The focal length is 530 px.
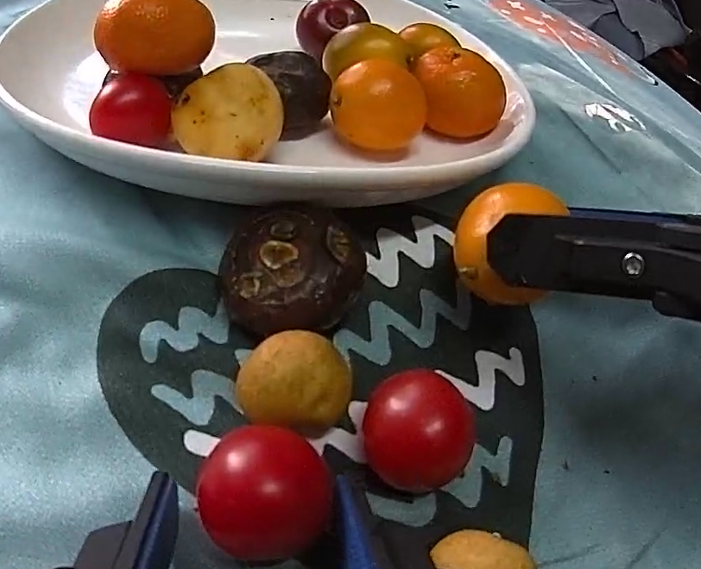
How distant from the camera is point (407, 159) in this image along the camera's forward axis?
0.22 metres

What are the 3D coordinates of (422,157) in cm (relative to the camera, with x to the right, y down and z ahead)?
(3.2, -5.4, 22.2)

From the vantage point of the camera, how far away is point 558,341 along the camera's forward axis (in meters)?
0.18

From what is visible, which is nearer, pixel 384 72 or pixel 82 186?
pixel 82 186

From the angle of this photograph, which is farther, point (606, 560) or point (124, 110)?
point (124, 110)

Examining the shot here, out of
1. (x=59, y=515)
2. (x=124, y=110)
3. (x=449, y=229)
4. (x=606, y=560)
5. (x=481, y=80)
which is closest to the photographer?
(x=59, y=515)

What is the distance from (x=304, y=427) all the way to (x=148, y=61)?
0.14 meters

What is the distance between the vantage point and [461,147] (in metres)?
0.23

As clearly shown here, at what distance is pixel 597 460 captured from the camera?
0.492ft

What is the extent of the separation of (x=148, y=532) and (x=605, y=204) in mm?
252

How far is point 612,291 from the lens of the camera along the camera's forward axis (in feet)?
0.37

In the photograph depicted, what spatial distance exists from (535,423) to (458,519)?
4.4 cm

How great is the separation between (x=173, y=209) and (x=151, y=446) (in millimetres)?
87

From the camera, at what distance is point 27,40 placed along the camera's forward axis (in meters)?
0.20

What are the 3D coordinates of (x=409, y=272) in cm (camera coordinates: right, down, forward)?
(2.0, -0.4, 18.1)

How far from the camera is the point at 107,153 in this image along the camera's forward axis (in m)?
0.14

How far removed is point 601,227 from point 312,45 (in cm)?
18.8

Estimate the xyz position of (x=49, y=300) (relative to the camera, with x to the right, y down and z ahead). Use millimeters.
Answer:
(-90, 3, 142)

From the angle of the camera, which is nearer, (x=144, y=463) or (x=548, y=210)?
(x=144, y=463)

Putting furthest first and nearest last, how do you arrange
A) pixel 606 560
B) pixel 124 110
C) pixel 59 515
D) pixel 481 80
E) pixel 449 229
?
pixel 481 80 → pixel 449 229 → pixel 124 110 → pixel 606 560 → pixel 59 515

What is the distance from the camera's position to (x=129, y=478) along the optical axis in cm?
11.7

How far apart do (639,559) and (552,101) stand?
9.91 inches

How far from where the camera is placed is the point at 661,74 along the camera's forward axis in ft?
2.83
